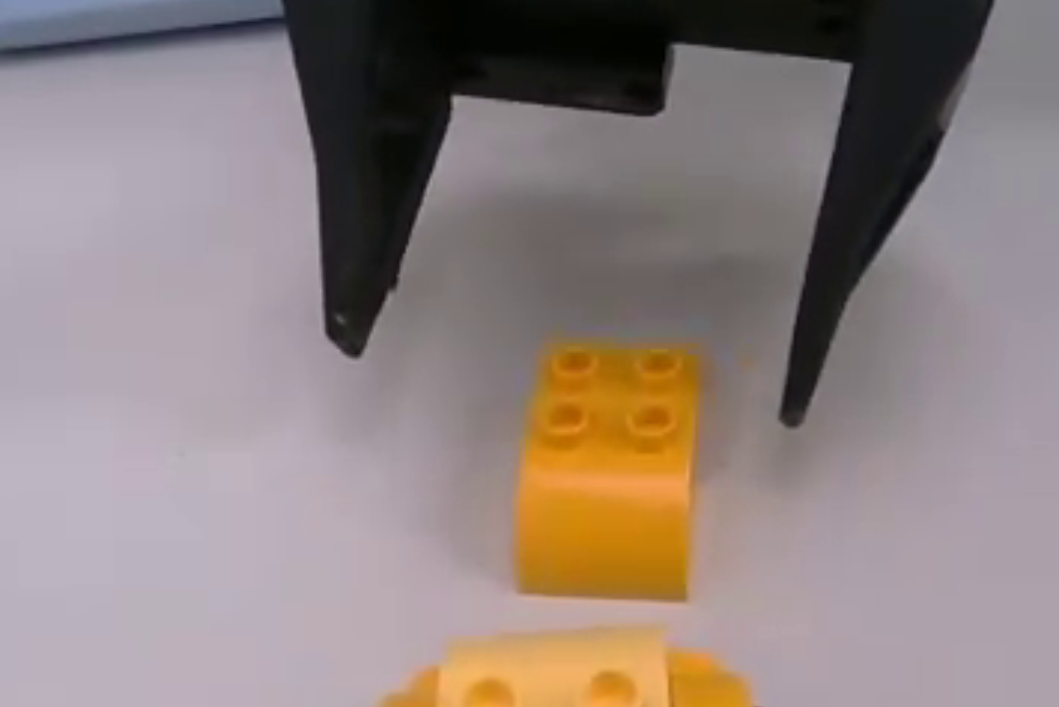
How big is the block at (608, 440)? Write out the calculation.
Real size ≈ 5.1 cm
Opposite edges: (602, 598), (612, 348)
Size in the image = sqrt((612 - 602)^2 + (598 - 348)^2) = 250 px
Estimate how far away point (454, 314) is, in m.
0.28
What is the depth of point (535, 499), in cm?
21.3
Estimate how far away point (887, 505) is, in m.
0.23
